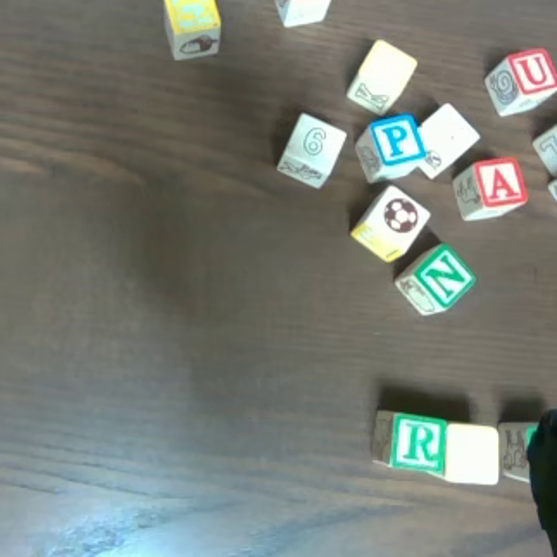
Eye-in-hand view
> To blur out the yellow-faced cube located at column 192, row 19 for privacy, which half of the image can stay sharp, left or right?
right
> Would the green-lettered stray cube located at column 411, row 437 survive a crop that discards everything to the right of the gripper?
no
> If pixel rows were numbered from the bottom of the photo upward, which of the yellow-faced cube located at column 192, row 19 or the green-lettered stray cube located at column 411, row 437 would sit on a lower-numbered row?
the green-lettered stray cube
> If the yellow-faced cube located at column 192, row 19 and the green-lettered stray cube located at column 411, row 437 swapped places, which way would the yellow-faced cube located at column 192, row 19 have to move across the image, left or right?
right
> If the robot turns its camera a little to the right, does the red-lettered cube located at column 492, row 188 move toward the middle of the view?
yes
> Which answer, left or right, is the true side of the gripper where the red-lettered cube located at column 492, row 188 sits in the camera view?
right
